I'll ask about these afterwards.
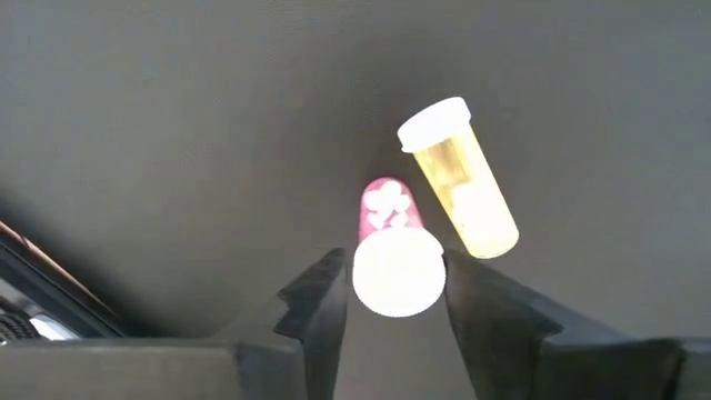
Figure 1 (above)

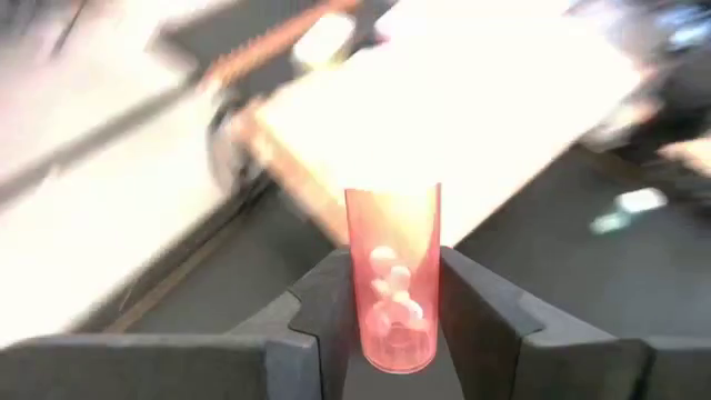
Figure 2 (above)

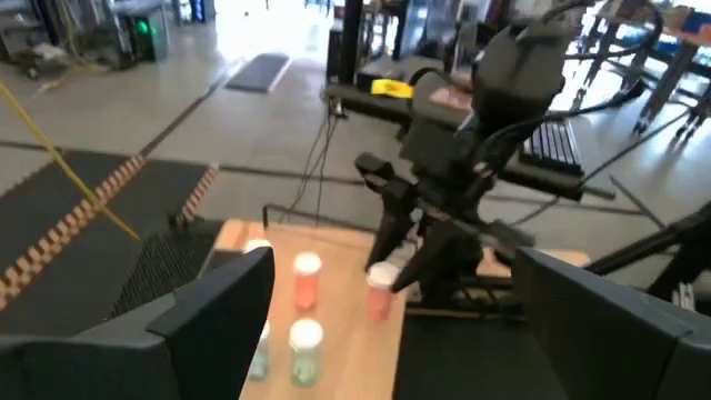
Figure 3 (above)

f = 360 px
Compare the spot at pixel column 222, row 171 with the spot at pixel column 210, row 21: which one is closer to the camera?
The spot at pixel column 222, row 171.
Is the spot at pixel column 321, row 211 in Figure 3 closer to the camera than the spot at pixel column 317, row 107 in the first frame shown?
No.
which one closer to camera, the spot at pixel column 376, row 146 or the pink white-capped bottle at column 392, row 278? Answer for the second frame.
The pink white-capped bottle at column 392, row 278.
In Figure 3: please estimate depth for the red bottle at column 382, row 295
334 millimetres.
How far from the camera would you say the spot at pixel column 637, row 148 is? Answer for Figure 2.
518 millimetres.
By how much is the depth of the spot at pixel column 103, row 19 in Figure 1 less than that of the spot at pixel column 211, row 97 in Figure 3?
3181 millimetres.
